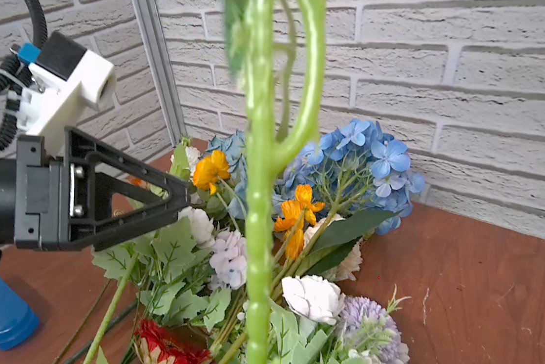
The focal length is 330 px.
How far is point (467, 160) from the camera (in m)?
0.476
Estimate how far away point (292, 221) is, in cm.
43.7
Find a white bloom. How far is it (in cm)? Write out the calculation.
Pixel: (311, 294)
Opposite edges: (282, 284), (340, 309)
Apparent size = √((340 - 282)² + (309 - 284)²) = 63 px
Physical size ≈ 5.4 cm
Depth = focal length × physical size / apparent size = 330 × 5.4 / 63 = 28.3 cm
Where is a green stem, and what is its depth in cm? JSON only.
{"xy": [122, 284], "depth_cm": 37.8}
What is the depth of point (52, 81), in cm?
23.0
